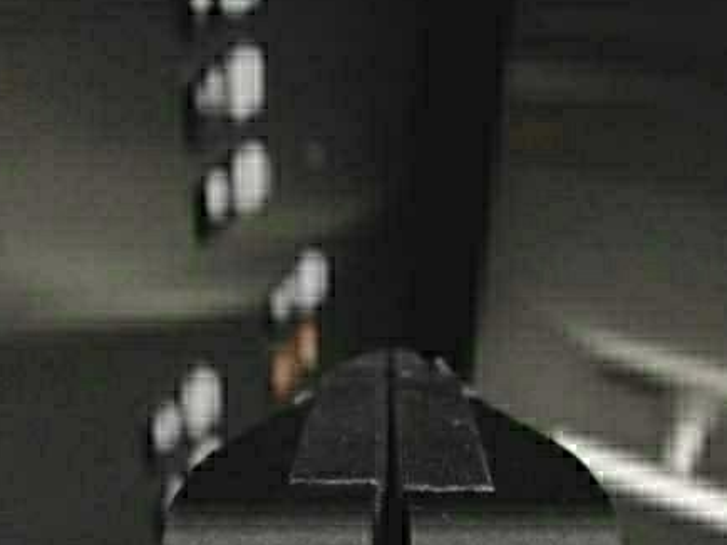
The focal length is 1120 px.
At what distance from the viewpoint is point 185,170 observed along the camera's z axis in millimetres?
349

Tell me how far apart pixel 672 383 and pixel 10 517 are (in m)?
0.250

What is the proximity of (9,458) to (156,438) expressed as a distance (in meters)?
0.075

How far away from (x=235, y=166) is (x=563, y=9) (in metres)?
0.163

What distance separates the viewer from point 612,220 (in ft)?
1.618

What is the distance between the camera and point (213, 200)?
1.210 ft

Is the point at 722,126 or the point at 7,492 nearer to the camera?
the point at 7,492

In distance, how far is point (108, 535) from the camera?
37.6 cm

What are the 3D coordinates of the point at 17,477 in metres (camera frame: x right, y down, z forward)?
(-0.099, 0.059, 0.320)

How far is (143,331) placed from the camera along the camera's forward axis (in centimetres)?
35.6

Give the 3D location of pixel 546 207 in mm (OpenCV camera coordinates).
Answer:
(83, -30, 506)

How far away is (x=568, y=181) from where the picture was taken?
49.5 cm

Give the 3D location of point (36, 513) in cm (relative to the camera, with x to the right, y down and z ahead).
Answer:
(-9.8, 7.3, 33.4)

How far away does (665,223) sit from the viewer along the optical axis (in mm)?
482

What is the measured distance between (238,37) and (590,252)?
0.218m

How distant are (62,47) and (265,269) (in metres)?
0.148

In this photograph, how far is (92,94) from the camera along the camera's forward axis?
0.984ft

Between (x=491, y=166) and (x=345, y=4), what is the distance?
0.125 metres

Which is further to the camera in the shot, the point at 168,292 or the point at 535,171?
the point at 535,171

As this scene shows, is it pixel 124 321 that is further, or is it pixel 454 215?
pixel 454 215

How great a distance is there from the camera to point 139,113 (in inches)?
12.62
